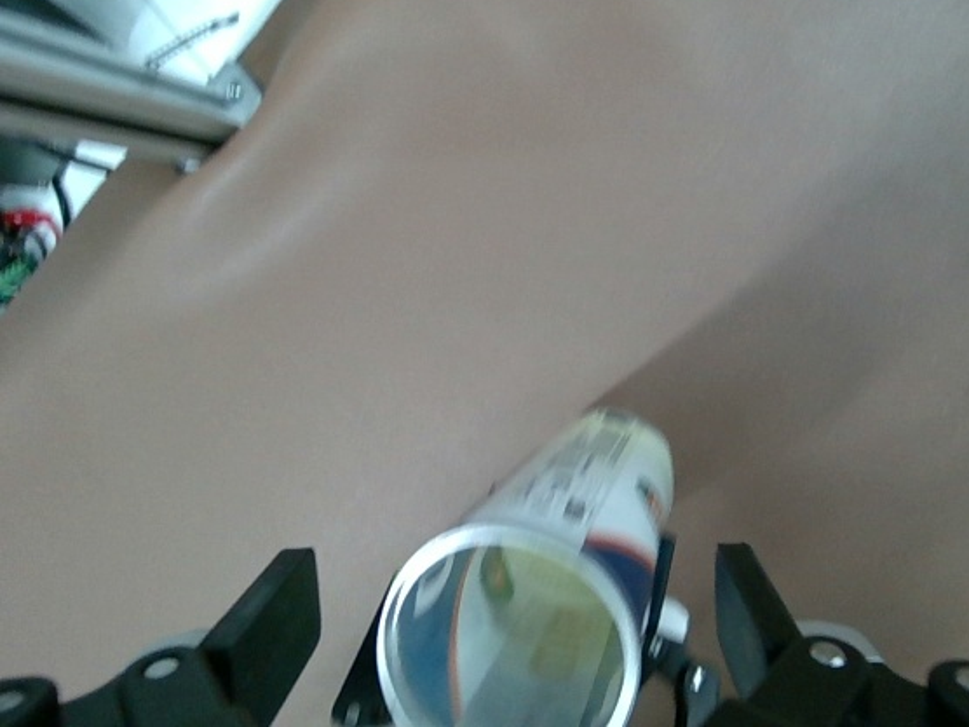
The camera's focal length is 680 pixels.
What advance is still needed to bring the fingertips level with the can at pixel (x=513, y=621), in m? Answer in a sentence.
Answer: Along where the gripper points, the separation between its tips and the can at pixel (x=513, y=621) is 0.045 m.
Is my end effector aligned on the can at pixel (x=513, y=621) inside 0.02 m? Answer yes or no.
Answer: No
